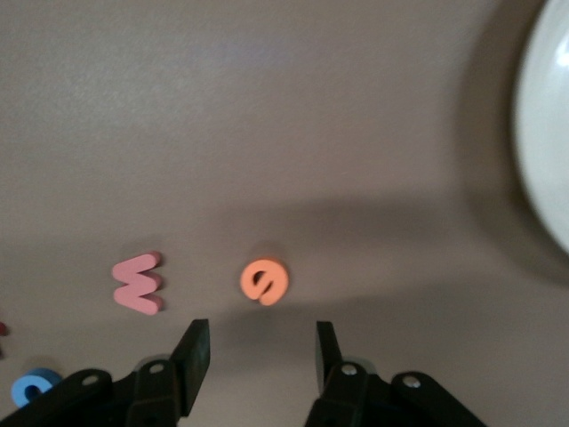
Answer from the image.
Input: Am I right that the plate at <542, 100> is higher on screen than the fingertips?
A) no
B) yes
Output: B) yes
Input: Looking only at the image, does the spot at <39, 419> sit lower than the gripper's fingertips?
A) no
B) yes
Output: B) yes
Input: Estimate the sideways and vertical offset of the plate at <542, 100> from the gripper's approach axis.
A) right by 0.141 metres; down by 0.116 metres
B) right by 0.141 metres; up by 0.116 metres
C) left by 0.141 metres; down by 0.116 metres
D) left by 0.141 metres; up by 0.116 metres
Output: B) right by 0.141 metres; up by 0.116 metres
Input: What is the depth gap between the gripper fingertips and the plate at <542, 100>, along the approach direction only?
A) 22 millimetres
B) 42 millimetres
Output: A) 22 millimetres
